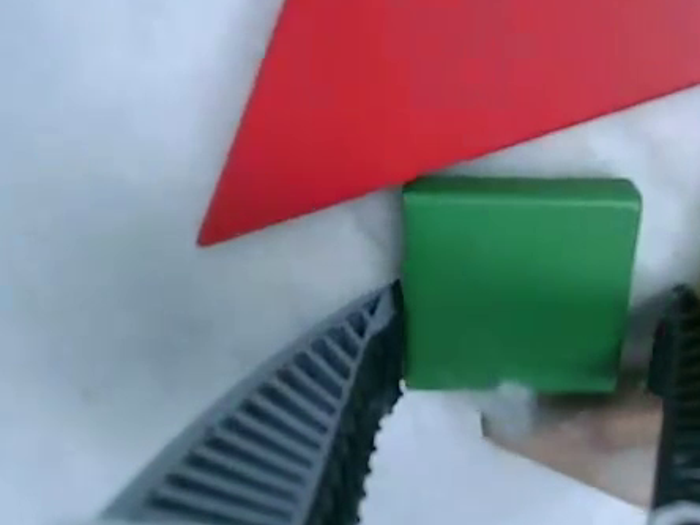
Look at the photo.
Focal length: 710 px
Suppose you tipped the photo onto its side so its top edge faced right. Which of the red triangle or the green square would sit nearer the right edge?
the red triangle

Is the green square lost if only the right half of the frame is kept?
no

